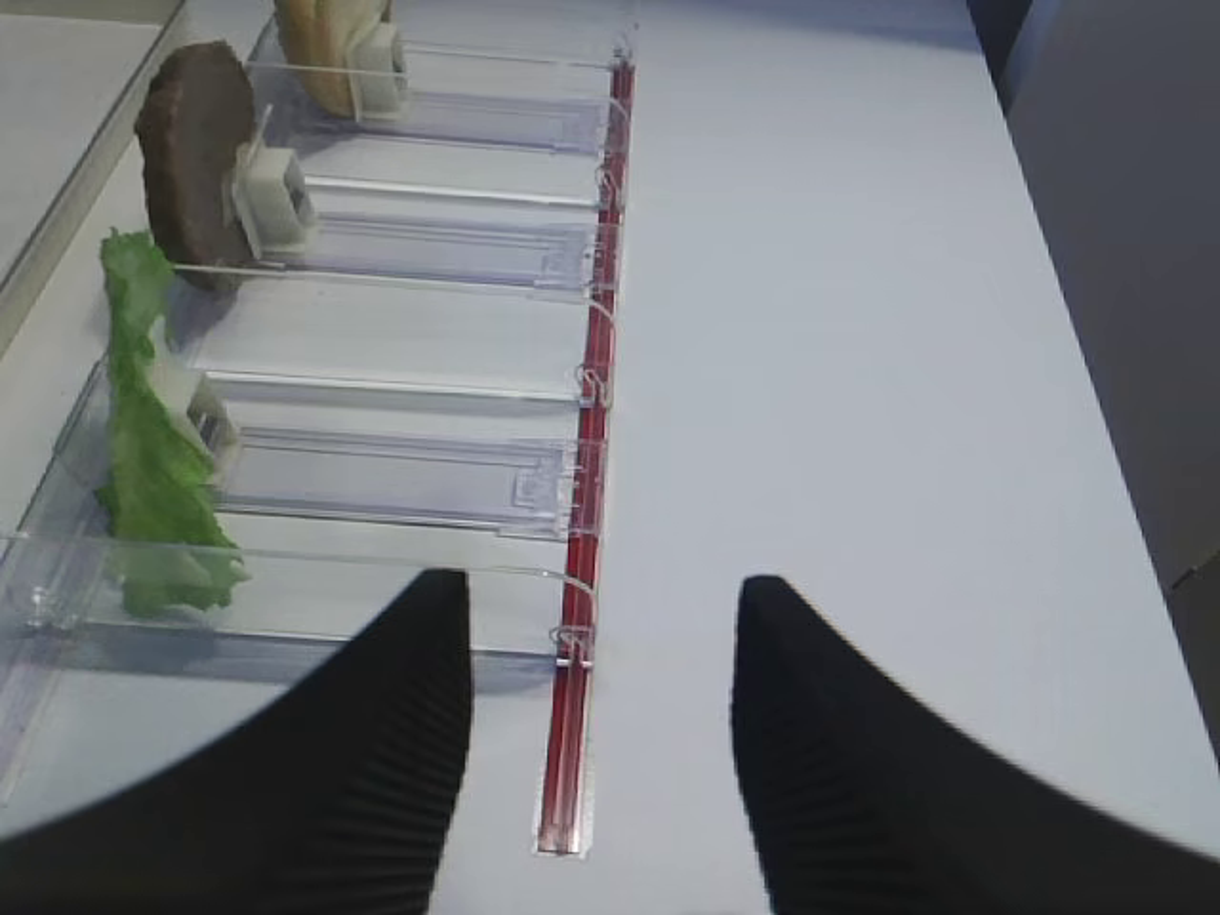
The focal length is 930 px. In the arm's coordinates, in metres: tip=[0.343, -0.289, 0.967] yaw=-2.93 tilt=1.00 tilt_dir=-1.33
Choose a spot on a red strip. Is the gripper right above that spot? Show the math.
Red strip: pixel (582, 574)
Where the gripper would land: (627, 875)
Error right in the picture ≈ -0.015 m
Error up in the picture ≈ 0.093 m
Picture right, in the arm's axes = (cos(yaw), sin(yaw)) = (cos(-2.93), sin(-2.93)) = (-0.978, -0.210)
Picture up, in the arm's axes = (-sin(yaw), cos(yaw)) = (0.210, -0.978)
Move = error right × picture right + error up × picture up = -0.015 × (-0.978, -0.210) + 0.093 × (0.210, -0.978) = (0.034, -0.088) m
Target = tip + move = (0.343, -0.289) + (0.034, -0.088) = (0.377, -0.377) m
Length of the move = √(0.034² + (-0.088)²) = 0.094 m
Lined up (within 0.02 m)? 0.094 ≥ 0.02, so no
